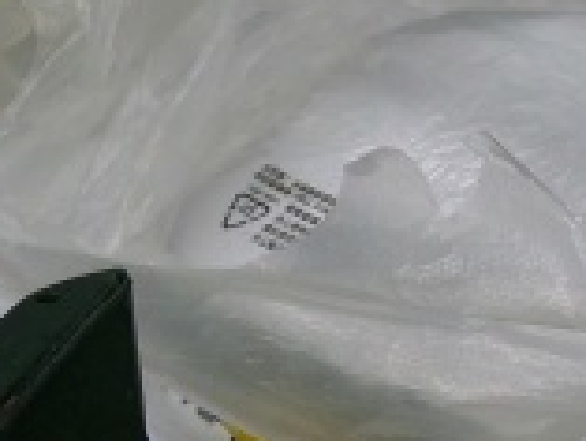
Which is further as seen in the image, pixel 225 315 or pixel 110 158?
pixel 110 158

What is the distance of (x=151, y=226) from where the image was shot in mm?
265

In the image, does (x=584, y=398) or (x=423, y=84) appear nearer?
(x=584, y=398)

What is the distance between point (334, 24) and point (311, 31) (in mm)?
12

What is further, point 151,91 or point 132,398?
point 151,91

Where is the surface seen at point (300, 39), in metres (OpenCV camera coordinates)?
(0.004, -0.067, 0.308)

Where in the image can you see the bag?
(558, 173)

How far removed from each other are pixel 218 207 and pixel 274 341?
0.450 feet

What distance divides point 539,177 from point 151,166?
4.84 inches

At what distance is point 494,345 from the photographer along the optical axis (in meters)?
0.14

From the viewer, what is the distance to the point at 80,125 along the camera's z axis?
10.56 inches

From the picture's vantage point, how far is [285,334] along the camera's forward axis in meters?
0.15

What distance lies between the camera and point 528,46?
0.983 ft

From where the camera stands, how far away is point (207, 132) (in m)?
0.29

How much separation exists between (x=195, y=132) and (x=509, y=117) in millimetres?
107

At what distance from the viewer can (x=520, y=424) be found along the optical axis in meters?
0.13

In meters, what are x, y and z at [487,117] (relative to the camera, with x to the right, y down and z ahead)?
(0.067, -0.035, 0.278)

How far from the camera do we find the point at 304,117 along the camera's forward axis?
0.31 m
